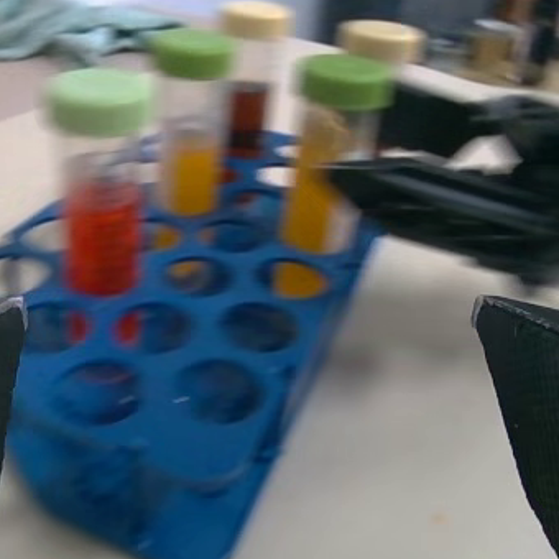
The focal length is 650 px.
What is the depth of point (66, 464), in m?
0.220
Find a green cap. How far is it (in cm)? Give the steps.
Pixel: (101, 104)
Opposite edges: (46, 102), (150, 102)
Size in pixels = 150 - 46 = 104 px
Actual size ≈ 3.2 cm
Depth = focal length · actual size / size in pixels = 650 · 3.2 / 104 = 20.0 cm
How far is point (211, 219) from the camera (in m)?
0.290
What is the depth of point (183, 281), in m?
0.260
